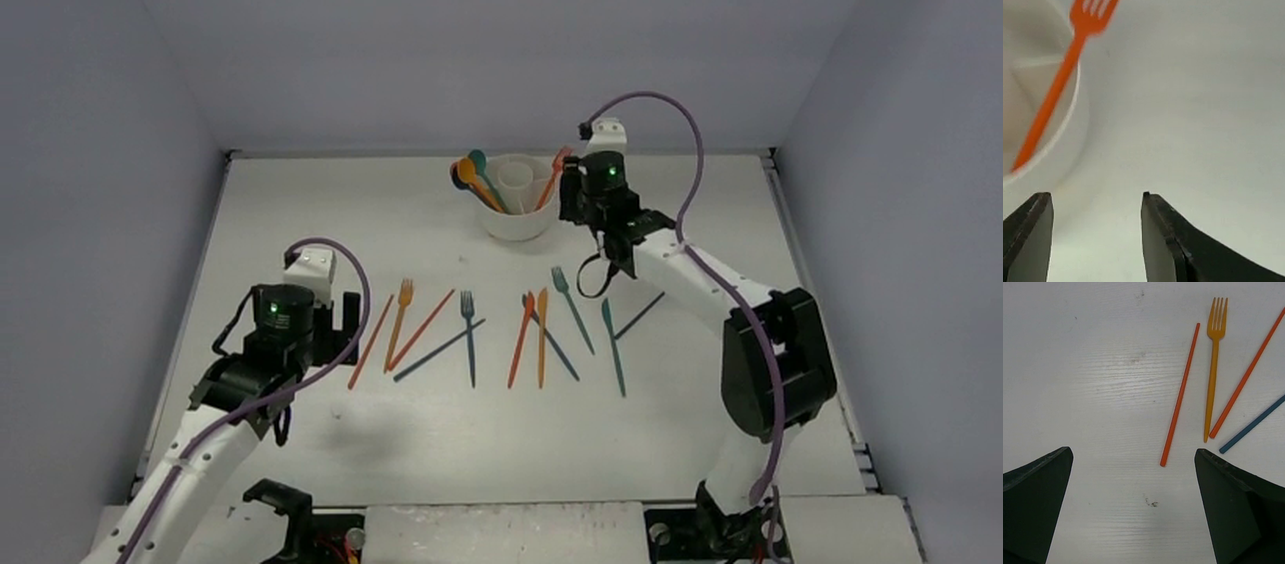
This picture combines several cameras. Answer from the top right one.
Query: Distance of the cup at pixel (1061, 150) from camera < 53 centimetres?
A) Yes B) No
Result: A
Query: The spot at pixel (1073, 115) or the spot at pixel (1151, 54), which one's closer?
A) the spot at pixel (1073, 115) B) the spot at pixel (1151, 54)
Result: A
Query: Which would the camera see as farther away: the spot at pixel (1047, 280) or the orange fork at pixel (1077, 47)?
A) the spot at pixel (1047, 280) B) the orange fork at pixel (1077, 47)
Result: A
